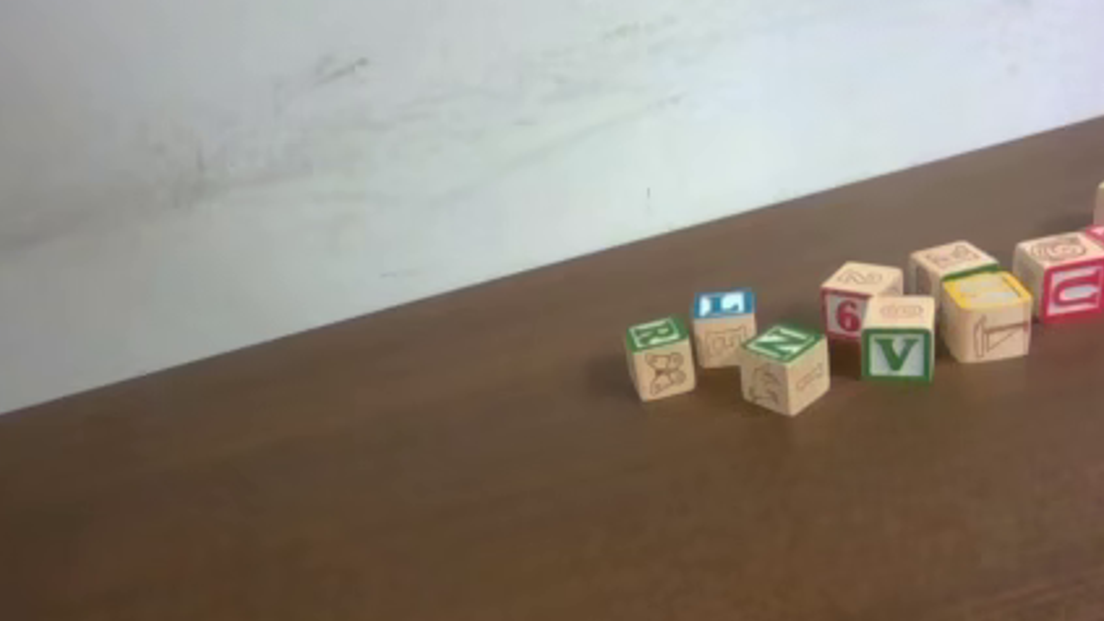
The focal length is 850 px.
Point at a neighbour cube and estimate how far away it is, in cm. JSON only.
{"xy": [784, 356], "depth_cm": 39.3}
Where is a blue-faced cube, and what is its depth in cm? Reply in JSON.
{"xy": [726, 324], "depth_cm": 43.7}
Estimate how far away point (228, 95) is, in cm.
54.3
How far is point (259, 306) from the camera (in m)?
0.616
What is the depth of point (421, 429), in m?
0.474
